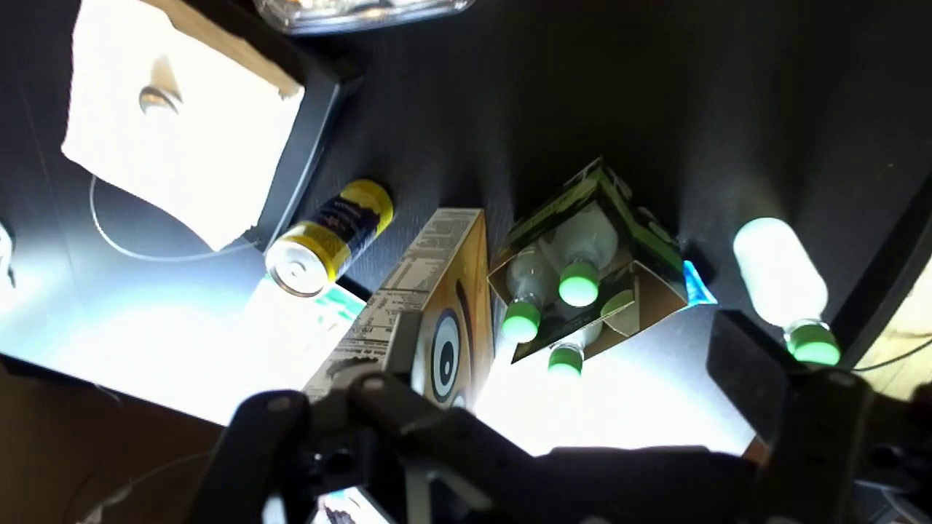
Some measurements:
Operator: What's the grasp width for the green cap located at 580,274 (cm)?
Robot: Something like 2.4 centimetres.
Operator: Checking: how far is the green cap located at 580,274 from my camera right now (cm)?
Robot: 34.8 centimetres, roughly.
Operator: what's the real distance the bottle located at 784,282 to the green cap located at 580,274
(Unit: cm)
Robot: Straight line: 15.8 centimetres.
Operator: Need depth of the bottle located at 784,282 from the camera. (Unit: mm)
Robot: Estimated at 383 millimetres.
